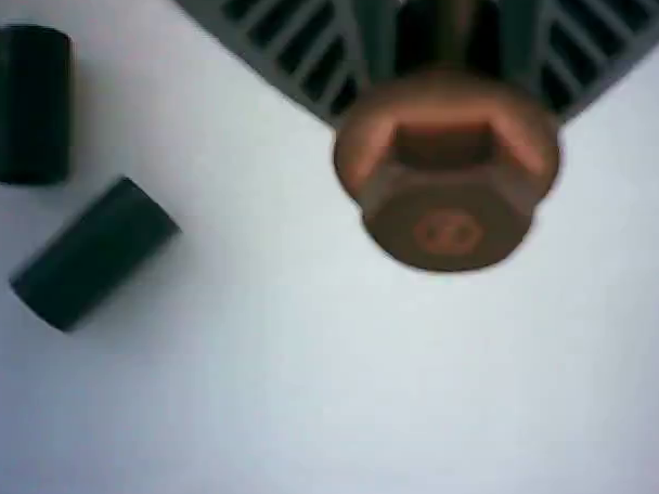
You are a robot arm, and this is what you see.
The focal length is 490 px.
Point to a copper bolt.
<447, 181>

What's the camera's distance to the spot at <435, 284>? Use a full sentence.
Measured from the camera, the spot at <435, 284> is 9.8 inches away.

